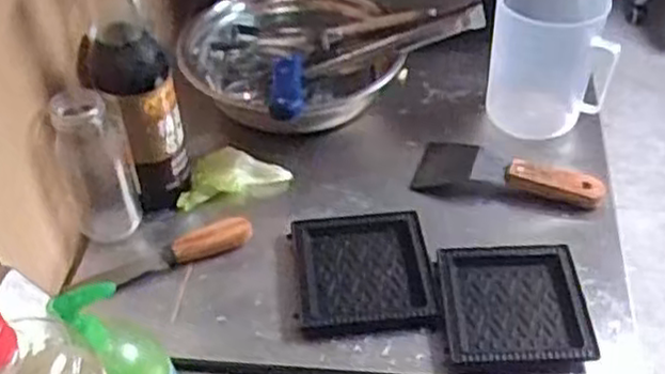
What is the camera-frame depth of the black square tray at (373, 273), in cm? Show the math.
Edge pixels: (295, 275), (433, 276)
Real size across the line of sight ≈ 13.2 cm
Size in pixels = √((433 − 295)² + (276 − 275)²) = 138 px
Focal length ≈ 790 px
Distance from the camera = focal length × real size / size in pixels = 790 × 13.2 / 138 = 75.6 cm
